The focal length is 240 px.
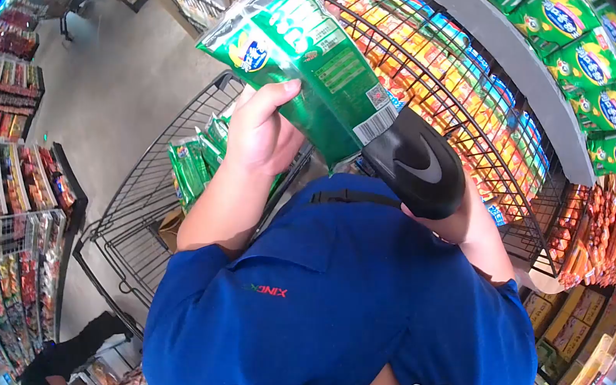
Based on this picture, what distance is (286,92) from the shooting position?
0.597 feet

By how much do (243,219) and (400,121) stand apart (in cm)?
20.7

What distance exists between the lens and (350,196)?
33.2 cm

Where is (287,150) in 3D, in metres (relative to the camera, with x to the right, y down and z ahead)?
(-0.021, -0.043, 0.241)

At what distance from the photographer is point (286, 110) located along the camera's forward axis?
0.709ft

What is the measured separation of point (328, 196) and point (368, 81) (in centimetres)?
18.7

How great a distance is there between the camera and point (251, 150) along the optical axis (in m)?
0.21

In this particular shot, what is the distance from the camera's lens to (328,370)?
0.419 feet

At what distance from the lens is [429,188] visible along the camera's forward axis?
0.18m

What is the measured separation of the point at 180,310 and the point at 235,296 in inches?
2.13

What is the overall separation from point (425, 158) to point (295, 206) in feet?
0.66

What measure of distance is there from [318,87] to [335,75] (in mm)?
18

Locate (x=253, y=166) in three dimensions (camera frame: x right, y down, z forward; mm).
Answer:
(-54, -26, 231)

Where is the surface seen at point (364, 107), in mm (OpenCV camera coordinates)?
(52, -79, 205)

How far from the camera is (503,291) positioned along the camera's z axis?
211 mm

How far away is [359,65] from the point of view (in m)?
0.18

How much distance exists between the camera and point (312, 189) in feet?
1.24
